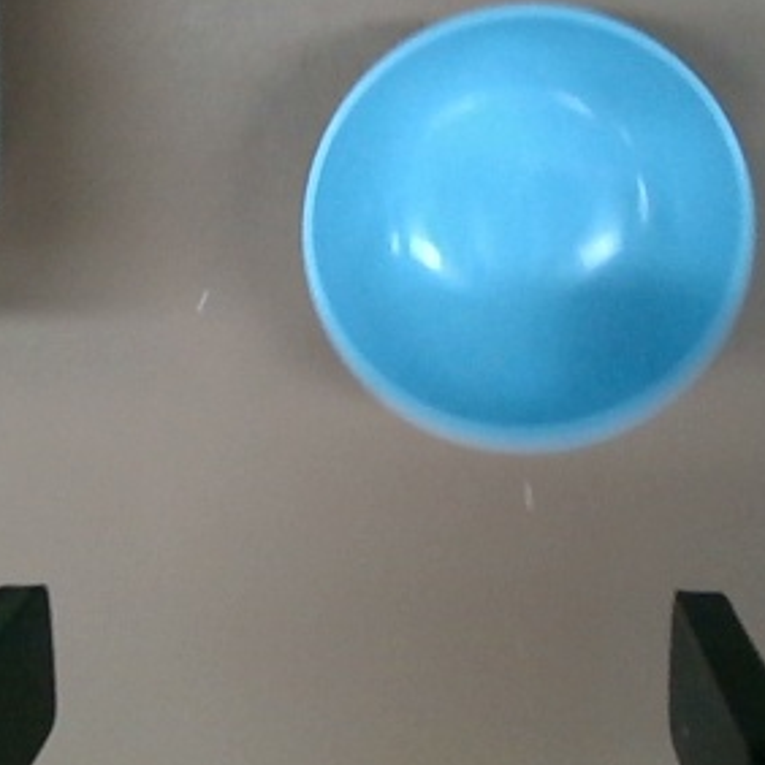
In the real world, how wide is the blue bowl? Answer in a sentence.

The blue bowl is roughly 0.137 m across.

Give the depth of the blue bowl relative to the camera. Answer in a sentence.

In camera coordinates, the blue bowl has a depth of 0.351 m.

